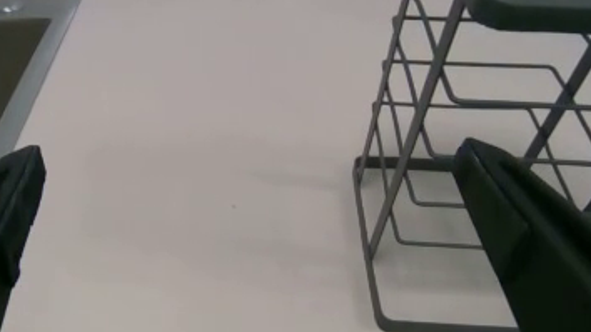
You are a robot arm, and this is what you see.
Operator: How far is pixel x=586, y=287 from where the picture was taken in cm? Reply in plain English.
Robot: It's roughly 9 centimetres from the lens.
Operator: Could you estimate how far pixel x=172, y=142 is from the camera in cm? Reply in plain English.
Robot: Looks like 45 centimetres.
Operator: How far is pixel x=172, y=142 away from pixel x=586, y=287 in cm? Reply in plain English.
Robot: Best guess: 39 centimetres.
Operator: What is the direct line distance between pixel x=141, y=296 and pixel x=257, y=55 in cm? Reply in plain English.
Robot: ~31 centimetres
